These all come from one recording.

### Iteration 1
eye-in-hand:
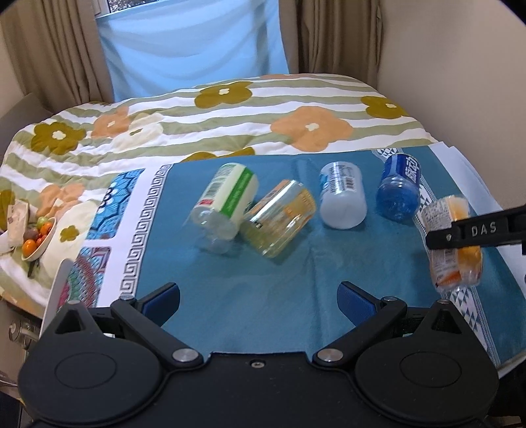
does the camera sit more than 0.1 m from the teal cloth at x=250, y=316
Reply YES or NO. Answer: YES

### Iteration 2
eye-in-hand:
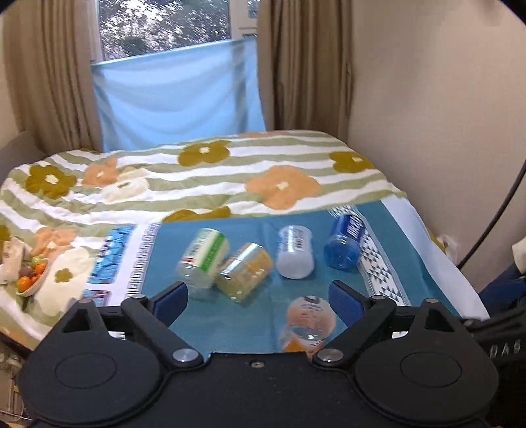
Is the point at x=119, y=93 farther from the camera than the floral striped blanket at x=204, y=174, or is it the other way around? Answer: the point at x=119, y=93
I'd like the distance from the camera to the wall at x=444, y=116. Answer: 0.663 m
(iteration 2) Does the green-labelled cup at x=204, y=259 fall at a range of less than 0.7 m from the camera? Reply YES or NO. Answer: YES
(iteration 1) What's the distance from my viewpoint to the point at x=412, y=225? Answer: 0.305 m
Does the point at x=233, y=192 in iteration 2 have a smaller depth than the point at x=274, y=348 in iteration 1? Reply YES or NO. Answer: NO
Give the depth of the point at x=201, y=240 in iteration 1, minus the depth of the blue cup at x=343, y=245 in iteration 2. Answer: -0.077 m
